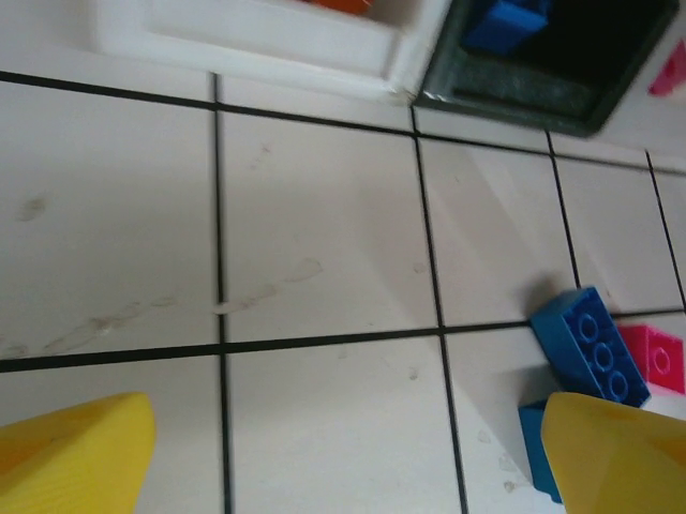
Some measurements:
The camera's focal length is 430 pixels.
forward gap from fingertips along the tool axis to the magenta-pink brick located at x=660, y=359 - 112 mm.
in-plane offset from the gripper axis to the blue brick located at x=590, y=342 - 124 mm to the right and 59 mm down.
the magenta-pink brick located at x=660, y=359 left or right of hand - Right.
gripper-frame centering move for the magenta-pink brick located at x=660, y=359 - 171 mm to the right and 77 mm down.
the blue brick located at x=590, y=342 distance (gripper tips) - 172 mm.
